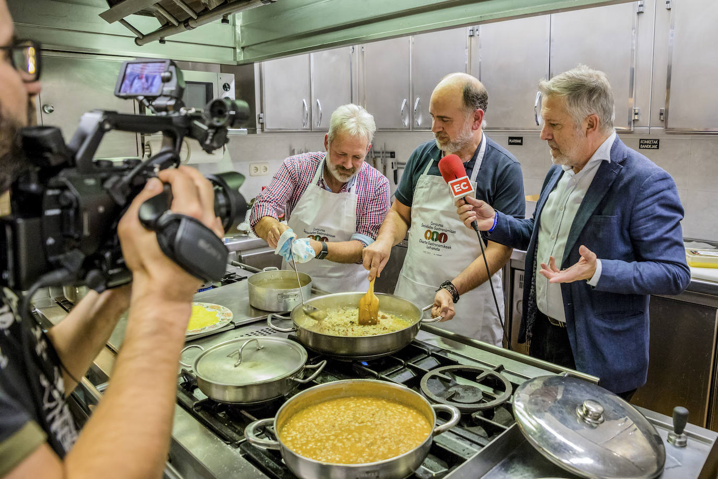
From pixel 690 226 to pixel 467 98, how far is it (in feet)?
6.33

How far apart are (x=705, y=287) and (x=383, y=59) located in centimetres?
296

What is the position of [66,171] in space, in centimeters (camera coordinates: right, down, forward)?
(-40, -9, 68)

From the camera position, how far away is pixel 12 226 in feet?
2.13

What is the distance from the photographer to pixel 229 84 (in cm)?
363

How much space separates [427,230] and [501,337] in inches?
25.7

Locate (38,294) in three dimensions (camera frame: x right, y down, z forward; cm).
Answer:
(-149, 26, 233)

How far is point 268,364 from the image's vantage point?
4.71ft

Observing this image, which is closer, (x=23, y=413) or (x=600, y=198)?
(x=23, y=413)

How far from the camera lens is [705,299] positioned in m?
2.59

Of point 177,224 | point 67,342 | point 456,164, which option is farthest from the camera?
point 456,164

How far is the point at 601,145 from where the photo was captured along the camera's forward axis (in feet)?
6.10

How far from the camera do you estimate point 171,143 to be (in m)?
0.83

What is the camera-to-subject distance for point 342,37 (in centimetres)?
208

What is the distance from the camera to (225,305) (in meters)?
2.09

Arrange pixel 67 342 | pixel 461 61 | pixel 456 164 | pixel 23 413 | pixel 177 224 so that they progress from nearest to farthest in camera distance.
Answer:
pixel 23 413 → pixel 177 224 → pixel 67 342 → pixel 456 164 → pixel 461 61

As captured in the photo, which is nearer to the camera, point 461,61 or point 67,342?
point 67,342

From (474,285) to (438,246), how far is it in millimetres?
291

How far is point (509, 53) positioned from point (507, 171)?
1.62 m

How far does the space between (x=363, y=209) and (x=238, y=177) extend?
190 centimetres

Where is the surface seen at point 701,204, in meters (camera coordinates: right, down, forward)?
(2.16, -0.22, 3.16)

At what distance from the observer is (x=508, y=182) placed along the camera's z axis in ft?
7.62

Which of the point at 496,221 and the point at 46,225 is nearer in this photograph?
the point at 46,225
